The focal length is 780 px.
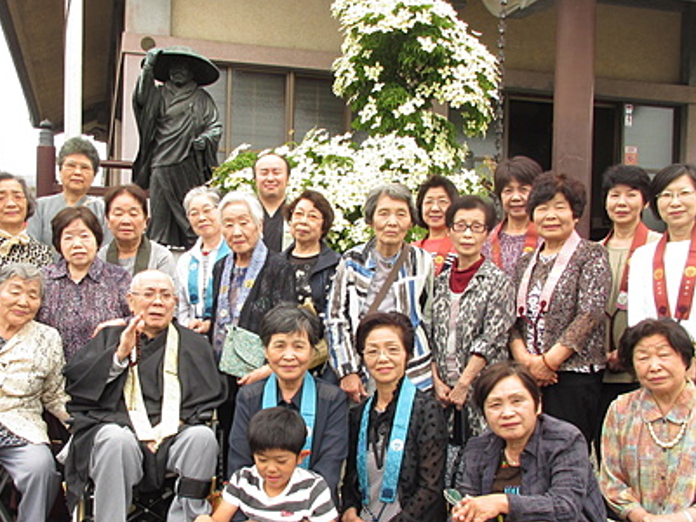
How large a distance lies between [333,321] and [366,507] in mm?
898

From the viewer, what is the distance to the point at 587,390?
3.70 m

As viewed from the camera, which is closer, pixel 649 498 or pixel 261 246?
pixel 649 498

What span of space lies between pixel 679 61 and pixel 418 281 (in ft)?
32.7

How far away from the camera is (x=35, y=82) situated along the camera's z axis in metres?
21.9

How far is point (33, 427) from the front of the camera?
3448 millimetres

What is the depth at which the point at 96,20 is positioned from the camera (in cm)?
1549

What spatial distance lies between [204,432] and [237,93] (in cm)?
746

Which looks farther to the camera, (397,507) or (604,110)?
(604,110)

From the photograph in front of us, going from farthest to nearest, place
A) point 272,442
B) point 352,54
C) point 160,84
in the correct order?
point 352,54 → point 160,84 → point 272,442

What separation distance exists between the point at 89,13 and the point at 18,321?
13.1m

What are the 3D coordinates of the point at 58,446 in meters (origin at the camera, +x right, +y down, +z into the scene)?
(-1.41, 0.90, 3.64)

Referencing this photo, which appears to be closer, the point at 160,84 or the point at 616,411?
the point at 616,411

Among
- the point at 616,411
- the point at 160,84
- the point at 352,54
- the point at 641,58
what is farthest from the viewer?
the point at 641,58

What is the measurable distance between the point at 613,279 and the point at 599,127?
8.66 metres

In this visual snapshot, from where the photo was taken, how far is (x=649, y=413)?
3231 millimetres

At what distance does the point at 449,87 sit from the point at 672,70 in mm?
6224

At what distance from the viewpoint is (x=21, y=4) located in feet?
50.0

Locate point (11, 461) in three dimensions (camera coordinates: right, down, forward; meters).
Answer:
(-1.51, 0.90, 3.34)

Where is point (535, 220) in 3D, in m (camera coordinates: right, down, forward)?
(0.88, -0.19, 3.79)

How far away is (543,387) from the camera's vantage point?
3743 mm

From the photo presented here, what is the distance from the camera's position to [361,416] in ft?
10.7

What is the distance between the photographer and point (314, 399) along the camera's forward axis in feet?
10.4
